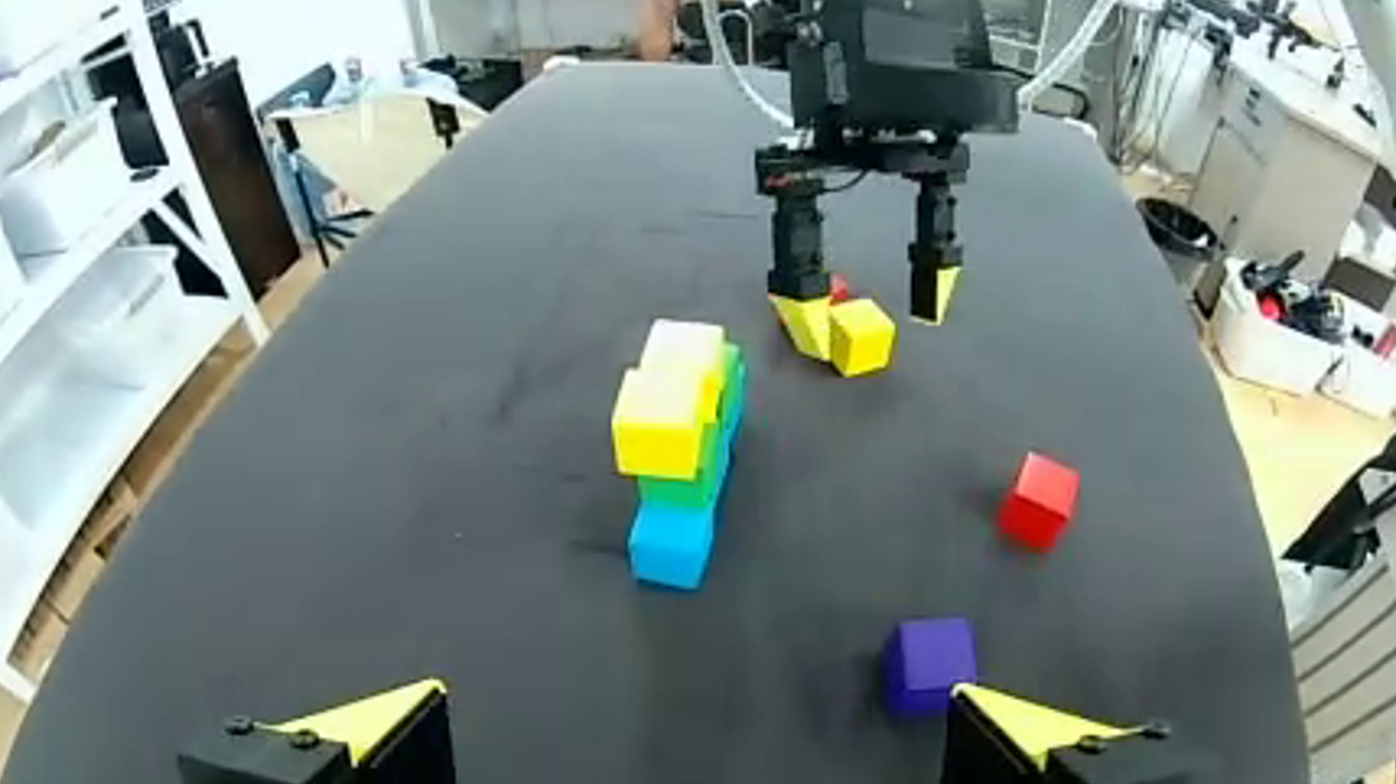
* **the yellow cube at pixel <658, 398> est. width:** 1.3 inches.
* **the blue cube at pixel <675, 535>_width:** 1.3 inches.
* **the purple cube at pixel <929, 658> compared to the red cube at pixel <1036, 509>, nearer:** The purple cube.
